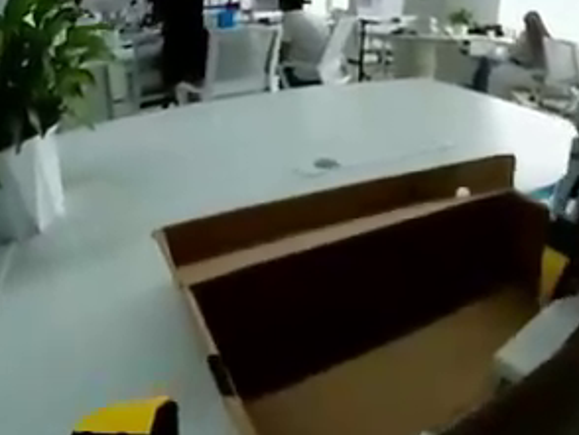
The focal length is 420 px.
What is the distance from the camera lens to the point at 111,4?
551.0 cm

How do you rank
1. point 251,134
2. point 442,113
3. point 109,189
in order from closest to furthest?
point 109,189 → point 251,134 → point 442,113

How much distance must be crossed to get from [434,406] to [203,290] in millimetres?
171

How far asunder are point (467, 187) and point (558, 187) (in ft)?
0.514

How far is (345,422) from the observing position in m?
0.253

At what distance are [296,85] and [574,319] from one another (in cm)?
267.0

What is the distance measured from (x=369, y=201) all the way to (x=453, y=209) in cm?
15.1

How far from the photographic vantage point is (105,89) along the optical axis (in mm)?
2967

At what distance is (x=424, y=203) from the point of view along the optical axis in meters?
0.455

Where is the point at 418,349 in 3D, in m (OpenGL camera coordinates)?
(0.097, -0.104, -0.302)

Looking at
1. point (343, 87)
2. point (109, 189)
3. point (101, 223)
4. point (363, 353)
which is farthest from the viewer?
point (343, 87)

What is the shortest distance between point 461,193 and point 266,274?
0.247 metres

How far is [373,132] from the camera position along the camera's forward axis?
781 millimetres

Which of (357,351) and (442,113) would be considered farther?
(442,113)

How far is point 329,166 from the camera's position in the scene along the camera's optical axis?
64.3 cm

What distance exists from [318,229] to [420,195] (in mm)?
135

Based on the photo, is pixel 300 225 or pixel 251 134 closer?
pixel 300 225

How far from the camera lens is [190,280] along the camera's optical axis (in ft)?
0.841

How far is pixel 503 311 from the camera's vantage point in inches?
12.78

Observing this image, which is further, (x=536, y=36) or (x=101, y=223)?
(x=536, y=36)

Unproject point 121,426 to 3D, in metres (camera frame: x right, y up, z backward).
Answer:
(-0.046, -0.050, -0.089)

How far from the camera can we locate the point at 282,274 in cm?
27.8

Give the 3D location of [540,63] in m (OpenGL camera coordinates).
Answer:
(1.783, 1.168, -2.516)
